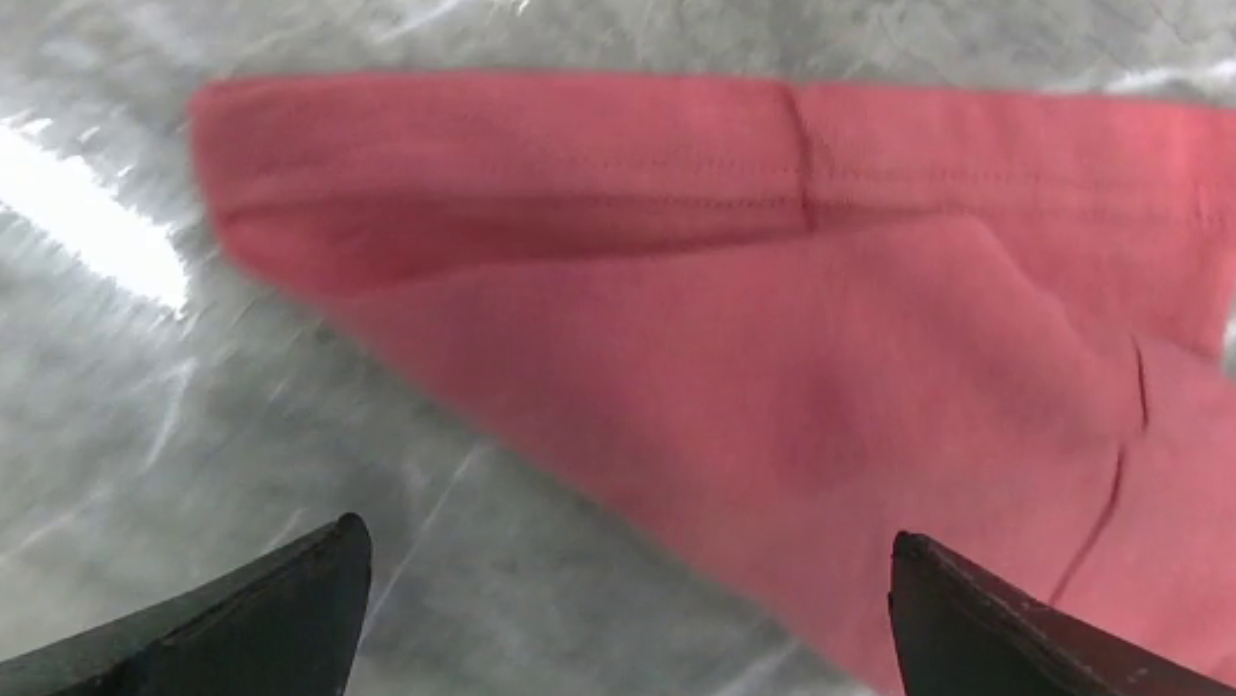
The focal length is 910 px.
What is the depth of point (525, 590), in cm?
17.9
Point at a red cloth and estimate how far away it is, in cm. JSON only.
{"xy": [808, 323], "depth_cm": 16.8}
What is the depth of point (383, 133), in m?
0.141
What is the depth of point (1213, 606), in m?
0.202
